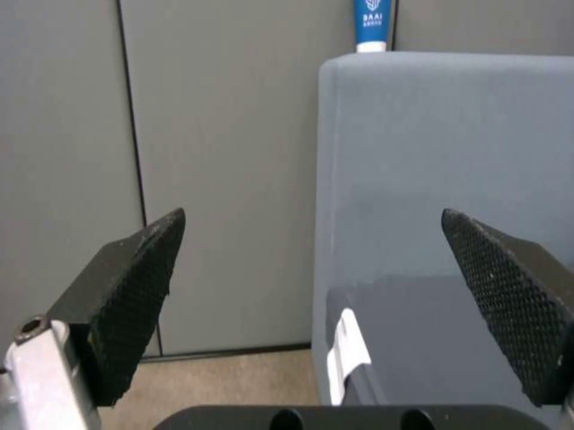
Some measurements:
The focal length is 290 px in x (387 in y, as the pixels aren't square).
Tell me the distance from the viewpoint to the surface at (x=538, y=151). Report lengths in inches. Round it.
21
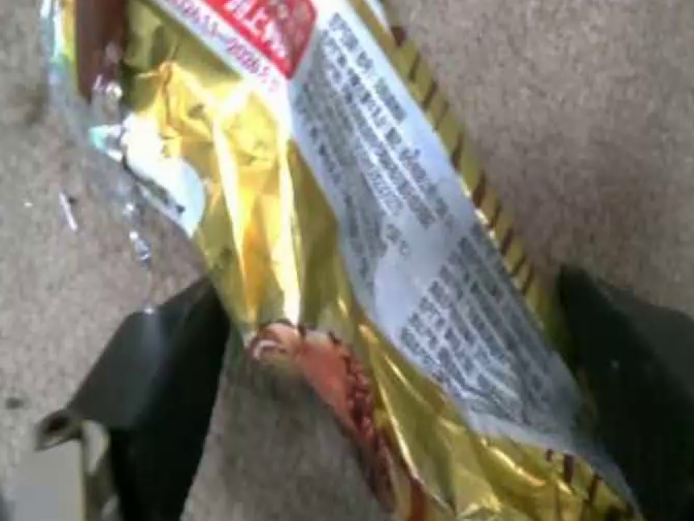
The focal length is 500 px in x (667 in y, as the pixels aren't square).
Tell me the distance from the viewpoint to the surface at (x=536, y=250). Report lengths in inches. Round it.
5
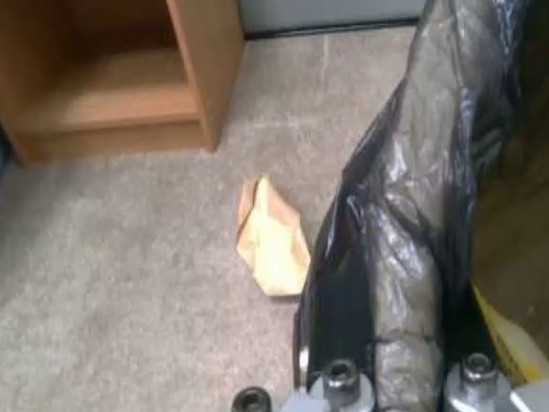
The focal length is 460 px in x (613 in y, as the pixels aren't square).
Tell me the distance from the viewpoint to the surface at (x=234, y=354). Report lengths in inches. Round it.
26
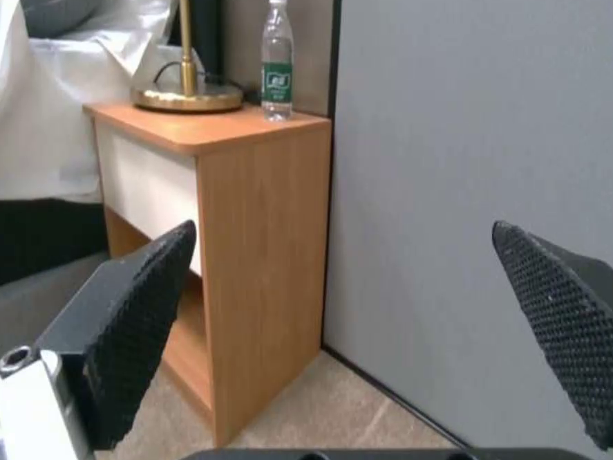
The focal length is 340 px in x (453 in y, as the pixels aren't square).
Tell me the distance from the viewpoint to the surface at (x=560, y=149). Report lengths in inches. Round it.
17
